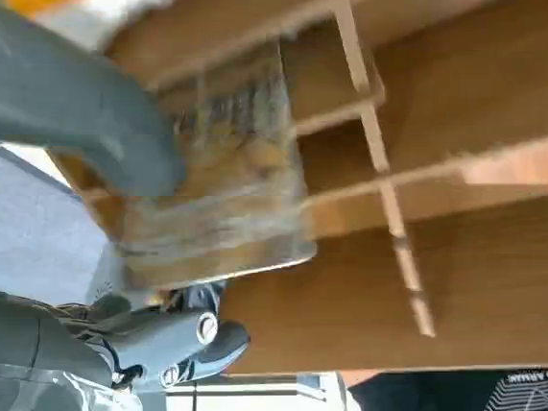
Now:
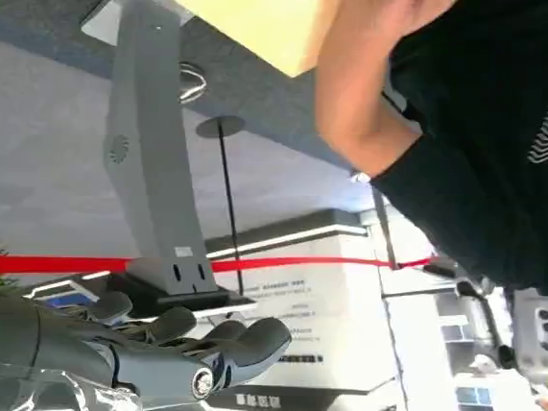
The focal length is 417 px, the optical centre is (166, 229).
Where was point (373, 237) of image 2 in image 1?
[332, 405]
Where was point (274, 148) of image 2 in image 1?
hidden
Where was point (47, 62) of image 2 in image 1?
[55, 192]
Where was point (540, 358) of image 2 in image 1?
out of view
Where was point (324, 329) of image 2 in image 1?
out of view
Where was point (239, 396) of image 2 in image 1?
out of view
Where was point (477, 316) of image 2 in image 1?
out of view
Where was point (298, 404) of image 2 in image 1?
out of view
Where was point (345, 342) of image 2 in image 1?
out of view
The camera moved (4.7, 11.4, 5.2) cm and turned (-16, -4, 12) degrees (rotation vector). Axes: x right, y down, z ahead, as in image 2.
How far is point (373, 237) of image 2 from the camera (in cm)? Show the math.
In image 1: (332, 405)
Lens distortion: small
Without the rotation = (332, 405) rotated by (16, 4, -12) degrees = (375, 244)
Disparity in y = 244 − 237 = 7 px, too small to triangulate
Depth by eye ≈ 560.8 cm
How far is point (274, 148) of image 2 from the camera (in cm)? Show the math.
In image 1: hidden, so can't triangulate
Depth by eye ≈ 297.5 cm
